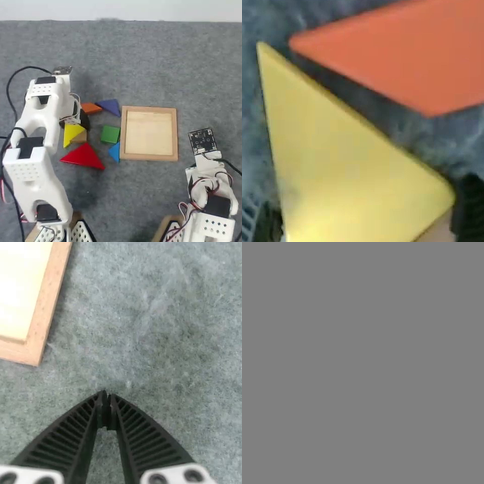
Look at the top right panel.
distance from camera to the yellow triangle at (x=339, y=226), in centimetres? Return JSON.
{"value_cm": 11}
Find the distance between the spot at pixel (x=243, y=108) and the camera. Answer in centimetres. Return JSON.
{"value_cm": 9}
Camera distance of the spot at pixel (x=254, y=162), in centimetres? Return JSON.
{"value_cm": 10}
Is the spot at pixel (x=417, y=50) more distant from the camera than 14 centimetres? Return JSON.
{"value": false}
